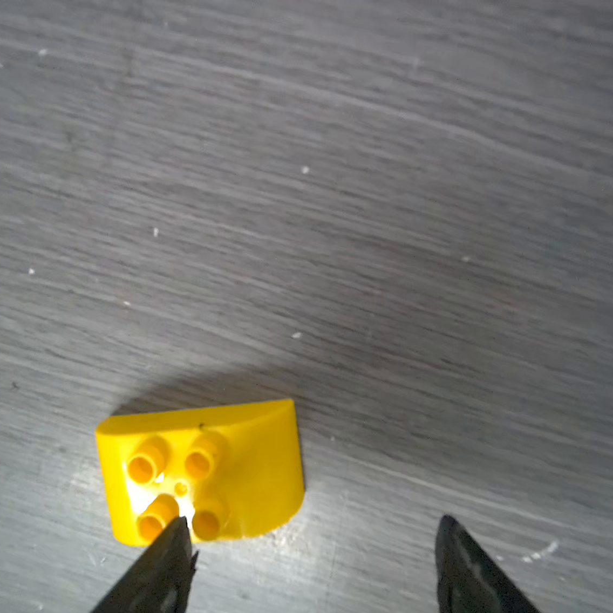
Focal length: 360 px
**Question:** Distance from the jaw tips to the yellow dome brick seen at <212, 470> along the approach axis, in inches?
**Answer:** 0.4 inches.

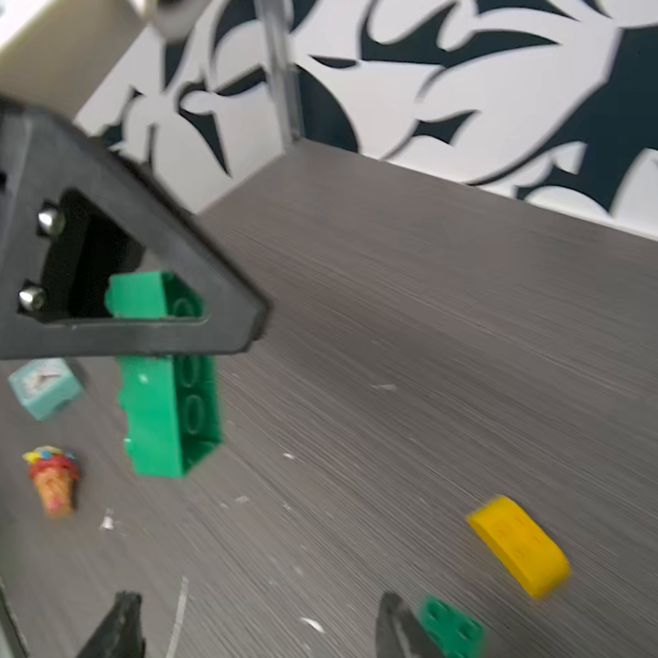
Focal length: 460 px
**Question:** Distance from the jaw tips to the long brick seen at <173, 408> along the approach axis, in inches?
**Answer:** 2.1 inches.

